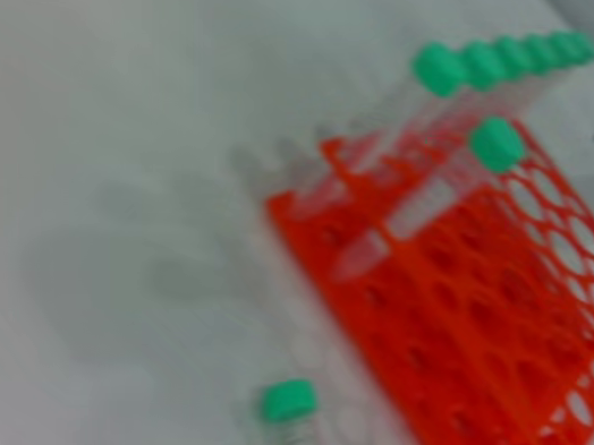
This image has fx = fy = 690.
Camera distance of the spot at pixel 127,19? About 35.3 centimetres
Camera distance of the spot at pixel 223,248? About 30.6 centimetres
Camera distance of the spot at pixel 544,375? About 31.3 centimetres
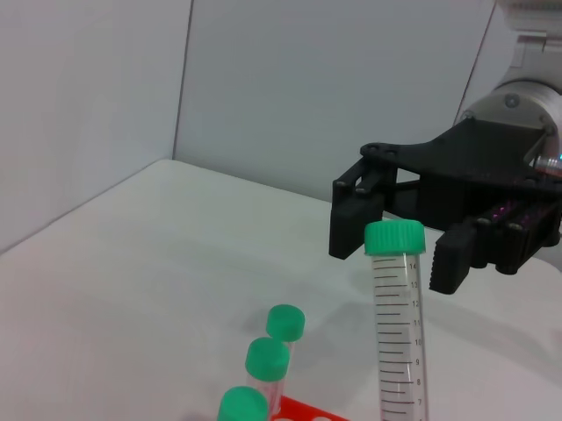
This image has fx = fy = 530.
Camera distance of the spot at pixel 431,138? About 72.3 centimetres
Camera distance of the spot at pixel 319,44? About 70.7 centimetres
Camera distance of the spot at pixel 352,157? About 75.4 centimetres
